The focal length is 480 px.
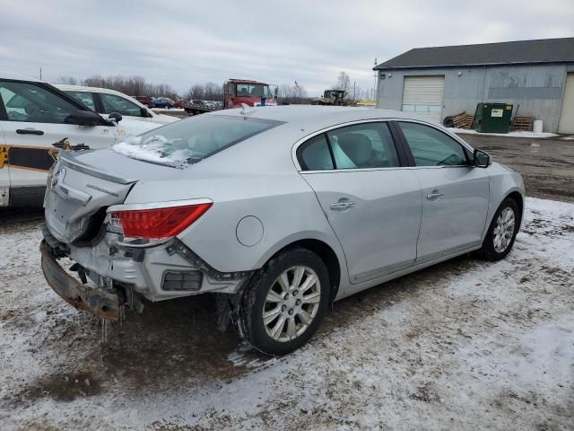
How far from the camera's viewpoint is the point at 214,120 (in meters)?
3.68

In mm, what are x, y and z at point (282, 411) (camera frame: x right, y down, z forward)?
(-26, 1041, 2545)

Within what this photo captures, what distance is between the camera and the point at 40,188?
5445 millimetres

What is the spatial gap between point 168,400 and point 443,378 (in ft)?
5.27

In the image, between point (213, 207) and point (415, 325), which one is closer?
point (213, 207)

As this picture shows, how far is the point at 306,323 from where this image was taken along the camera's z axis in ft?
10.2

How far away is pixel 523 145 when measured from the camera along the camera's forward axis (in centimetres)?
1981

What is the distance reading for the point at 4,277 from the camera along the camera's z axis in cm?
411

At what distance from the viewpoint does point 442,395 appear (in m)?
2.71

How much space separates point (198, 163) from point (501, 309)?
2669 mm

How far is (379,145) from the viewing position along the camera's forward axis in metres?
3.69

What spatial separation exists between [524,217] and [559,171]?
6.37m

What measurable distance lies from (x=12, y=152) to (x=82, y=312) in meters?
2.68

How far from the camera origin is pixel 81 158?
10.3ft

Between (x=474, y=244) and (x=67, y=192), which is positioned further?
(x=474, y=244)

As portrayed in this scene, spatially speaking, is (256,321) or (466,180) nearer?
(256,321)

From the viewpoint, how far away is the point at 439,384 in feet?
9.20

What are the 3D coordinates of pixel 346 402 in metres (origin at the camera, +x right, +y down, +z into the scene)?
(0.33, 1.02, 2.62)

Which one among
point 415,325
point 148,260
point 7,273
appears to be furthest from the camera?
point 7,273

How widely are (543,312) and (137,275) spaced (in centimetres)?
311

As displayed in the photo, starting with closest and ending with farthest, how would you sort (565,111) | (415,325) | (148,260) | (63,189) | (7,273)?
(148,260), (63,189), (415,325), (7,273), (565,111)

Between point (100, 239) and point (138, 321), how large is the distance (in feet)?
3.38

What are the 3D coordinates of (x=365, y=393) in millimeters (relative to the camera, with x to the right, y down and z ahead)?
(443, 1005, 2705)
